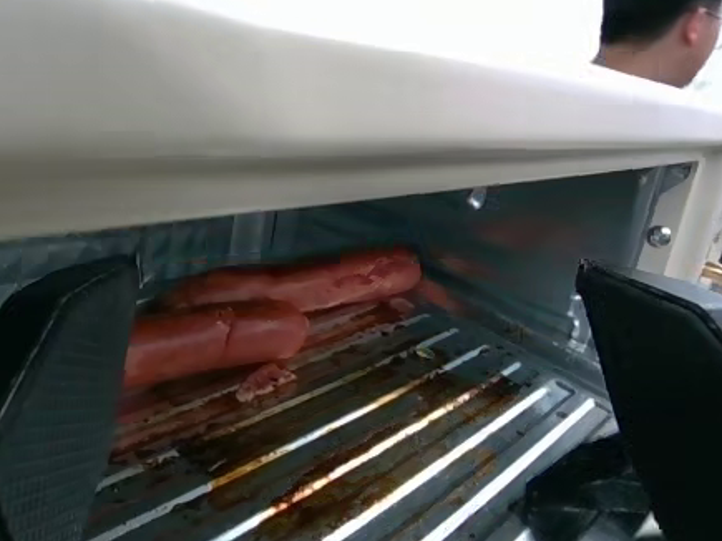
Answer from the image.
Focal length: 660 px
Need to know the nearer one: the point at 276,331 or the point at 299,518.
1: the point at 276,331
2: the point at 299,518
2
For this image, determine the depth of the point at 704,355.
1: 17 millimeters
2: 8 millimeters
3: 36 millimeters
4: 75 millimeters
4
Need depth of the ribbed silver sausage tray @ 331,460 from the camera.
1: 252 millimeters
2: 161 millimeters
1
